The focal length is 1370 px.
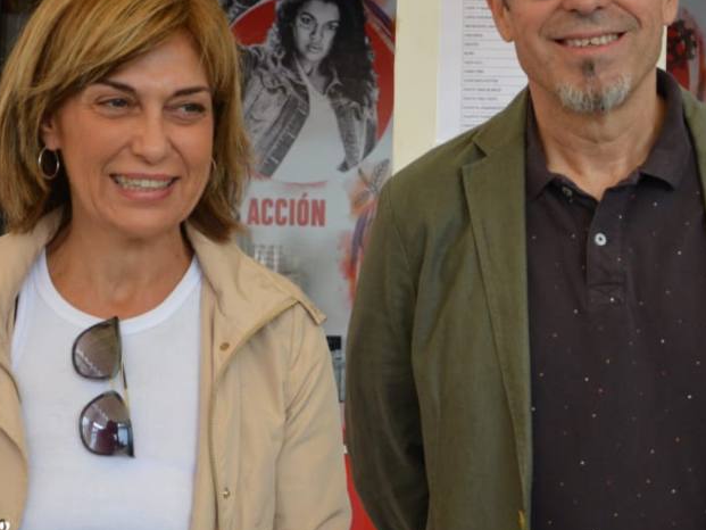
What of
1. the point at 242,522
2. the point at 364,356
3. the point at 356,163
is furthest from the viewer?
the point at 356,163

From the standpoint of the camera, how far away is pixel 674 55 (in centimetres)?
494

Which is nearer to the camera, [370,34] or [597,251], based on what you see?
[597,251]

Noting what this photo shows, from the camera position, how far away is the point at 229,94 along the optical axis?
5.20 ft

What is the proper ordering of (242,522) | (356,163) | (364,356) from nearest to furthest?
(242,522) → (364,356) → (356,163)

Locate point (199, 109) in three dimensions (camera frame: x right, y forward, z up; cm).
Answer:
(-17, 155, 17)

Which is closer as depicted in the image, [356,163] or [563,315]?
[563,315]

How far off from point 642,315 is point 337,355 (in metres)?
3.31

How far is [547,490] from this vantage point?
1486 mm

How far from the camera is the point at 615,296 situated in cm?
150

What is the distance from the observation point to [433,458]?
1.60 meters

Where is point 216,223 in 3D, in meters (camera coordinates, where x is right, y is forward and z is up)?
(-0.16, 1.63, 0.05)

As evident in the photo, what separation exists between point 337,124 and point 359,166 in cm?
17

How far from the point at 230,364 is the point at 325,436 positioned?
145mm

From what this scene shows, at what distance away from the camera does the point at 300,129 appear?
15.9 ft

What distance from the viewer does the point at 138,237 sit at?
1543mm

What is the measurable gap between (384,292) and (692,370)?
400 millimetres

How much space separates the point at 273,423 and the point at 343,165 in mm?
3388

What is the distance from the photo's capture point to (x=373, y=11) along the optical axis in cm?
491

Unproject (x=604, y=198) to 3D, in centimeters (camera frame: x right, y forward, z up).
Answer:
(29, 154, 8)

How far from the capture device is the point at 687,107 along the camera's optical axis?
5.38ft

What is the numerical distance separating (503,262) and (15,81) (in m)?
0.58

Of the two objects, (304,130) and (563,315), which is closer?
(563,315)
